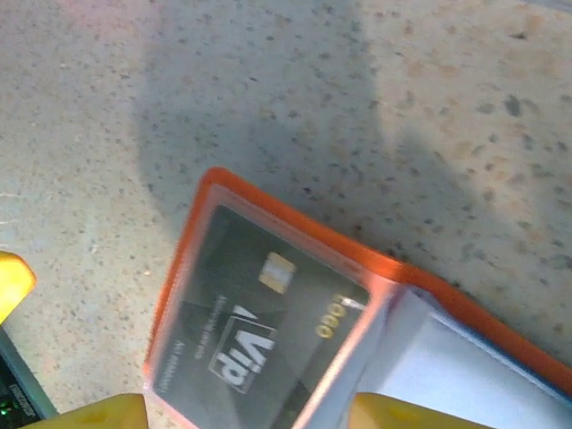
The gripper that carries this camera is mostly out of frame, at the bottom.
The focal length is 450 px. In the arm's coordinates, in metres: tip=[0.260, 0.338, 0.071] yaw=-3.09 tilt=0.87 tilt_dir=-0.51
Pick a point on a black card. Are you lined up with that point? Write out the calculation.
Black card: pixel (267, 315)
Where the gripper would land if it went straight down: (366, 365)
Error right in the picture ≈ -0.028 m
Error up in the picture ≈ 0.012 m
Picture right, in the arm's axes = (cos(yaw), sin(yaw)) = (cos(-3.09), sin(-3.09)) = (-0.999, -0.052)
Picture up, in the arm's axes = (-sin(yaw), cos(yaw)) = (0.052, -0.999)
Move = error right × picture right + error up × picture up = -0.028 × (-0.999, -0.052) + 0.012 × (0.052, -0.999) = (0.029, -0.011) m
Target = tip + move = (0.260, 0.338) + (0.029, -0.011) = (0.289, 0.327) m
Length of the move = √(0.029² + (-0.011)²) = 0.031 m
Lined up (within 0.02 m)? 0.031 ≥ 0.02, so no
